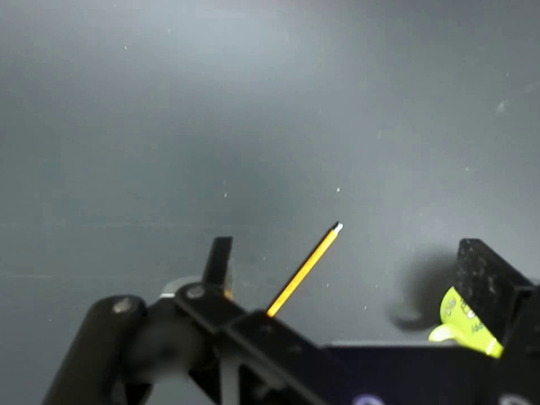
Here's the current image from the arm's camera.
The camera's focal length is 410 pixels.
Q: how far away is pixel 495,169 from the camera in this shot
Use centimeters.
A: 45.7
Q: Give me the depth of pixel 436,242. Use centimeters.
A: 47.3
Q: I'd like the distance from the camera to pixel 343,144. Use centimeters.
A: 43.5
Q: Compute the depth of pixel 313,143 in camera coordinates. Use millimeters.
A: 432
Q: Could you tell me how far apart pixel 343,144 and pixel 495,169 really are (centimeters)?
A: 17.5
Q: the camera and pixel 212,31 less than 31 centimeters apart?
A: No
